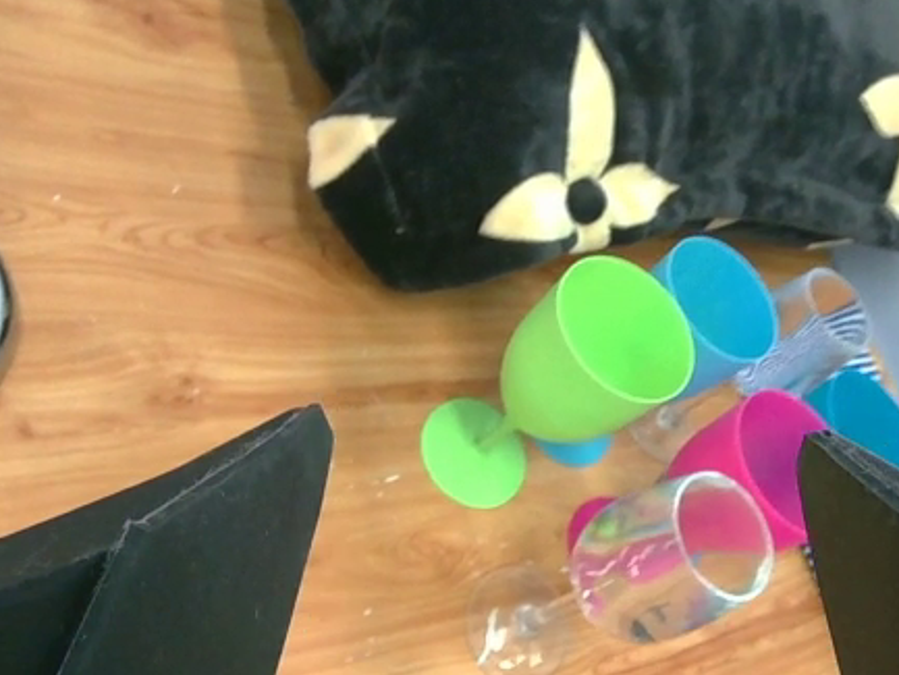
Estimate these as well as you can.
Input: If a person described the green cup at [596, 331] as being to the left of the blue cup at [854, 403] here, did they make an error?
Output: no
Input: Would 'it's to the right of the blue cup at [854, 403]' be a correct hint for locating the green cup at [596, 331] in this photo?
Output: no
